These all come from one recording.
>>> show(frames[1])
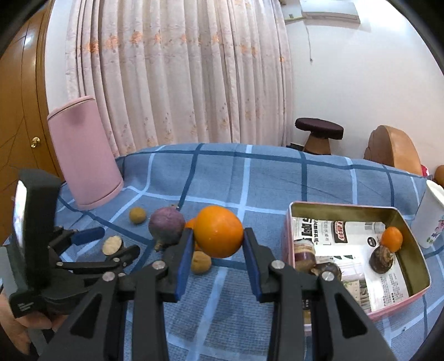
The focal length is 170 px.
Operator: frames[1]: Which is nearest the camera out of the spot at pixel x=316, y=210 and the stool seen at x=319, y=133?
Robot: spot at pixel x=316, y=210
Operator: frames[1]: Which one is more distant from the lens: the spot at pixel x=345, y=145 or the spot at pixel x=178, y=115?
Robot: spot at pixel x=345, y=145
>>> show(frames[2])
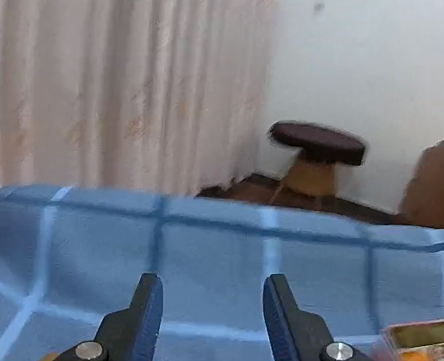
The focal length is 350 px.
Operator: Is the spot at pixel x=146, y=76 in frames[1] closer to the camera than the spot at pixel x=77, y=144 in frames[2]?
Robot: yes
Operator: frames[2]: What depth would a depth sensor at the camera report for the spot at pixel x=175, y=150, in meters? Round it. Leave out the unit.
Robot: 1.73
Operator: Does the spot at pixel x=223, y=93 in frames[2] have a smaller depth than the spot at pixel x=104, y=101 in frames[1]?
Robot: no
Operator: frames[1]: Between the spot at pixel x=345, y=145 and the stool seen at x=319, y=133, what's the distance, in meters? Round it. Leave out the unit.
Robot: 0.69
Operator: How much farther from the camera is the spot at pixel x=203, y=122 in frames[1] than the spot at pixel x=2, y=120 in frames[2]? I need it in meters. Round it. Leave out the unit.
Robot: 0.36
